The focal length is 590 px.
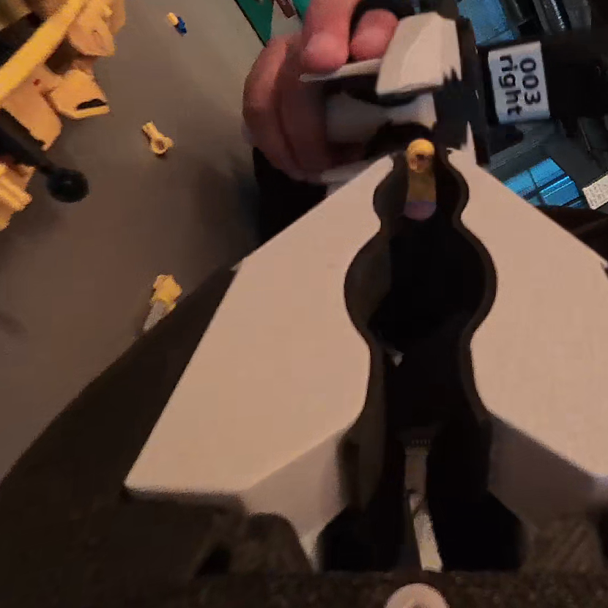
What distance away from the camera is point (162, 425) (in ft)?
0.259

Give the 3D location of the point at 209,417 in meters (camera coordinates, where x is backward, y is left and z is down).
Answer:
(-0.079, 0.010, 0.013)

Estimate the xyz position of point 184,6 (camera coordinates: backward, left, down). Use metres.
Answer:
(-0.477, 0.092, -0.244)

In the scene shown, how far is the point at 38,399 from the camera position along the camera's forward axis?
176 mm

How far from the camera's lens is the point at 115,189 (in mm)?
255

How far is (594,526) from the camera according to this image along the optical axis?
6.1 centimetres

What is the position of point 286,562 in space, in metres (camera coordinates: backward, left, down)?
(-0.063, 0.000, 0.024)

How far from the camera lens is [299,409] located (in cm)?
7.7

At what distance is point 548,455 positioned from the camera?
0.217 feet

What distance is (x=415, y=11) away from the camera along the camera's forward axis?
0.221 metres

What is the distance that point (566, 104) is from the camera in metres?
0.267

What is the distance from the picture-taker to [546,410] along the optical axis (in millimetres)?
71
